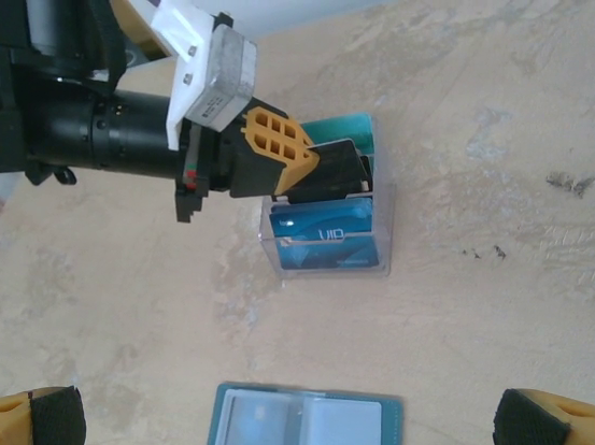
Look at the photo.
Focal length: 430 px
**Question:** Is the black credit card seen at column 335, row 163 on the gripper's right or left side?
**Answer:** Right.

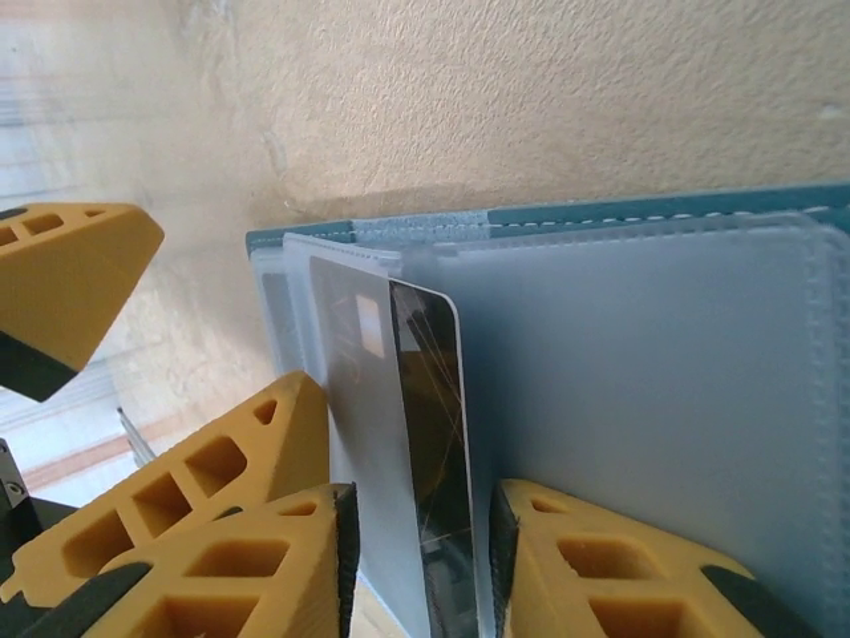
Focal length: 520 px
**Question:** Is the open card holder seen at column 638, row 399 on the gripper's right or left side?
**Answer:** Right.

